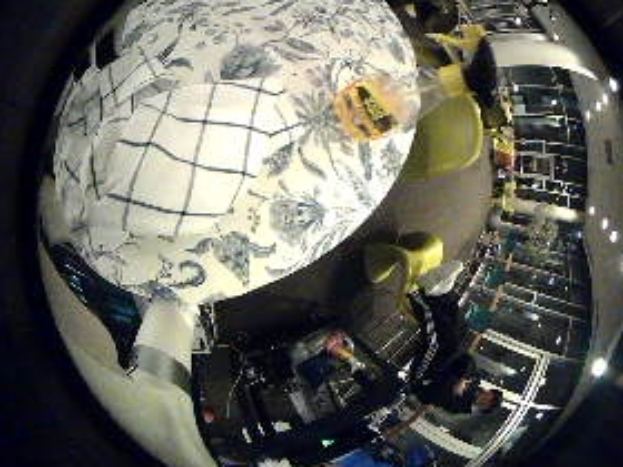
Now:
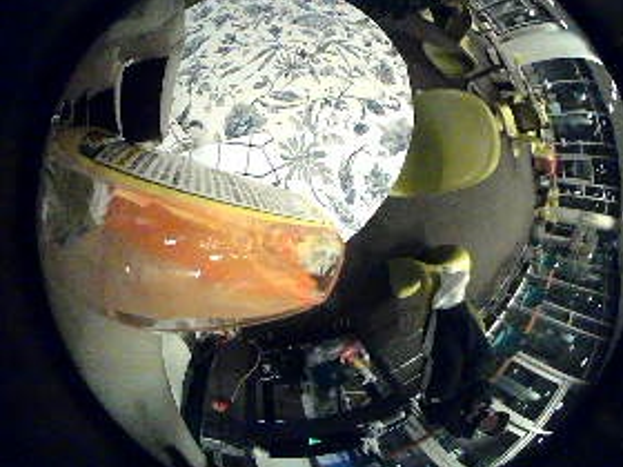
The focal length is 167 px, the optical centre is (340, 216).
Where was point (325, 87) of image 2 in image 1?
[345, 49]
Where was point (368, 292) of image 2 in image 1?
[344, 279]
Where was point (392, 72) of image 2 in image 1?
[403, 52]
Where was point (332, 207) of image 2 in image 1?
[351, 182]
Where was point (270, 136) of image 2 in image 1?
[283, 87]
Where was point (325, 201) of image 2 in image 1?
[344, 174]
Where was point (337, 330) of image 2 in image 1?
[316, 321]
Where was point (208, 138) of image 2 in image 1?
[196, 79]
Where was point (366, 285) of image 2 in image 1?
[342, 273]
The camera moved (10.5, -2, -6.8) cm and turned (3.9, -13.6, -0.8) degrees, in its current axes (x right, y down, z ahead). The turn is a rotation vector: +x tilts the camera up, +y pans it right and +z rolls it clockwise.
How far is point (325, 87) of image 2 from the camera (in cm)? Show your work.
Match in image 1: (345, 49)
Lens distortion: too large to triangulate
Depth by eye ≈ 31.8 cm
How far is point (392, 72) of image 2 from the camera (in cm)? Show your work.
Match in image 1: (403, 52)
Lens distortion: too large to triangulate
Depth by eye ≈ 36.2 cm
